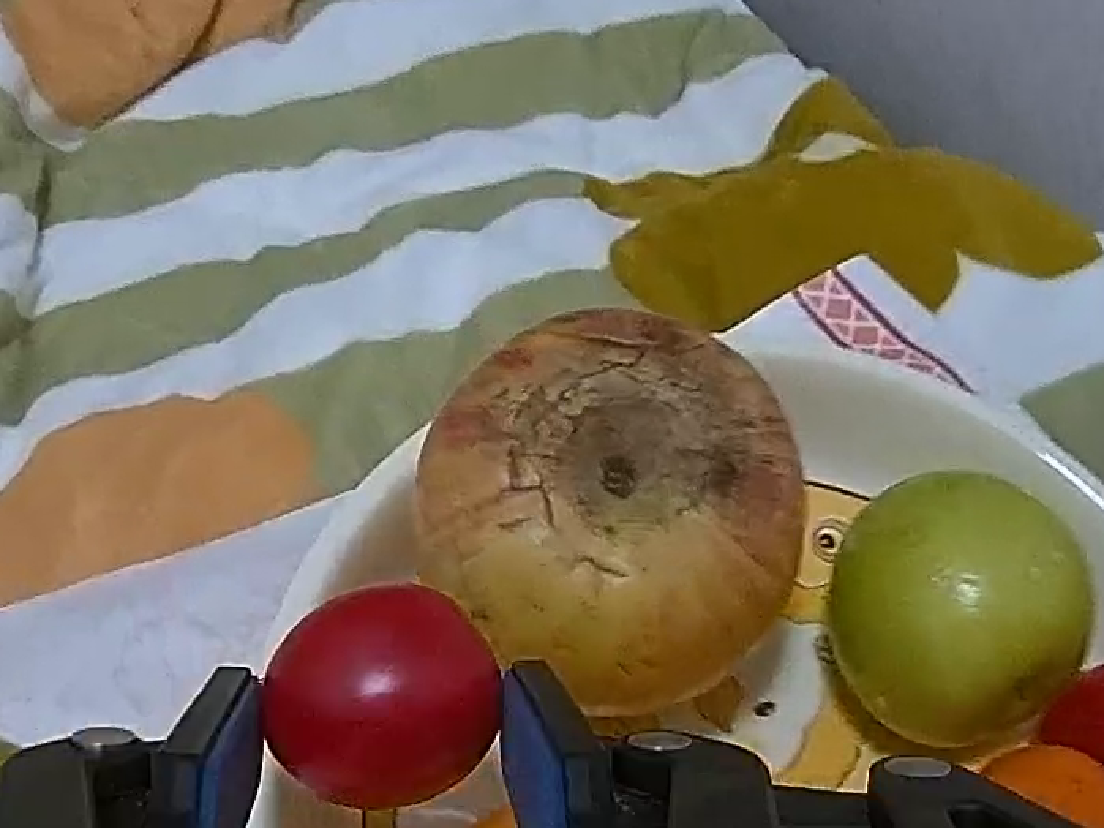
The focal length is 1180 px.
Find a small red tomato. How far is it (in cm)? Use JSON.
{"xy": [384, 692], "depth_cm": 15.0}
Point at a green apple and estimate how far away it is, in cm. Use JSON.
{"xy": [962, 585], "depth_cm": 19.7}
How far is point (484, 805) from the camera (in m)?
0.215
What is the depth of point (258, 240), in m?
0.614
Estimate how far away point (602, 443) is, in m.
0.195
